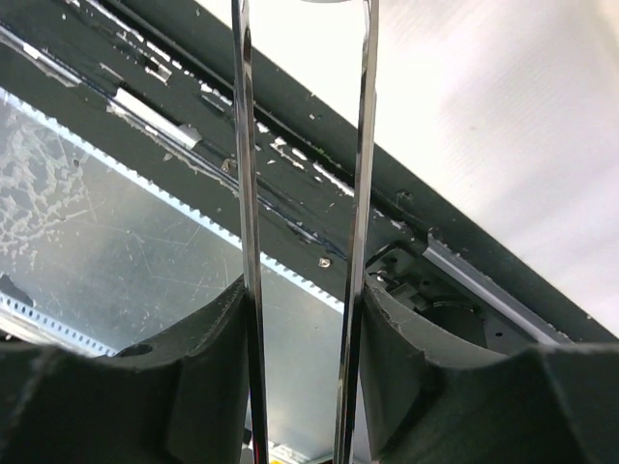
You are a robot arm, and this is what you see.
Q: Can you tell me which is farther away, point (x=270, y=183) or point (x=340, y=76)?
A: Point (x=270, y=183), I'd say.
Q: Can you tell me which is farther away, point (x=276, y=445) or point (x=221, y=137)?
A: Point (x=276, y=445), I'd say.
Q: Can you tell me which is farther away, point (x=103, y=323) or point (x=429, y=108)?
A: Point (x=103, y=323), I'd say.
